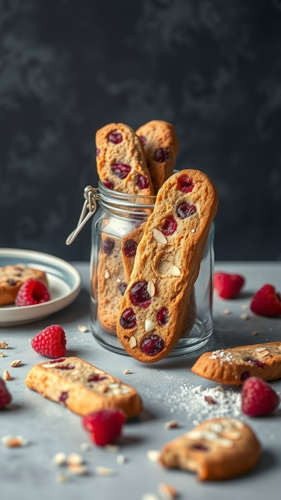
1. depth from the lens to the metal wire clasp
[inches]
28.8
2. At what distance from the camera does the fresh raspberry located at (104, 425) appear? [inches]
21.8
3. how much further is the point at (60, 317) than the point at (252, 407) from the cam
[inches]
6.2
